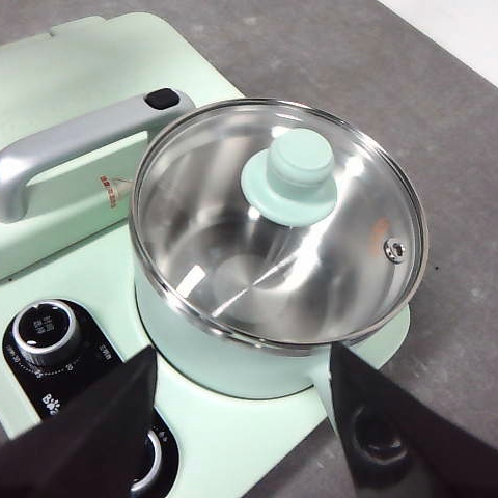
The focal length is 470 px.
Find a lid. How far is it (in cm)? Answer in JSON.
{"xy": [279, 225], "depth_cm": 24.1}
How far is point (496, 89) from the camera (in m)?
0.596
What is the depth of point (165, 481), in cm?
24.5
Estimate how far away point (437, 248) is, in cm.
44.0
